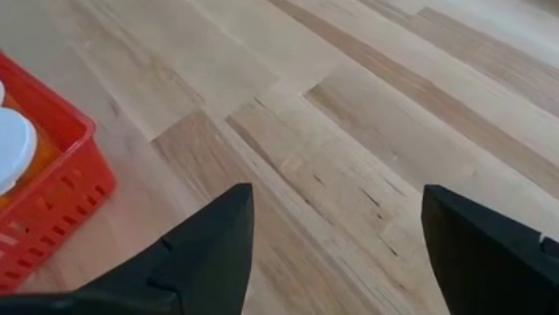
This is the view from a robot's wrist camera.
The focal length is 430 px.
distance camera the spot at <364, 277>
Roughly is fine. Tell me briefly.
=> That's 21 centimetres.
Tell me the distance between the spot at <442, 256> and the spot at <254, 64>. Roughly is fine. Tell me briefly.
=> I get 23 centimetres.
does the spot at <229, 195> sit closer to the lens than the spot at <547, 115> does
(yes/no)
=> Yes.
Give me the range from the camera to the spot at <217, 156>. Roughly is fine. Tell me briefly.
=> Estimated at 26 centimetres.
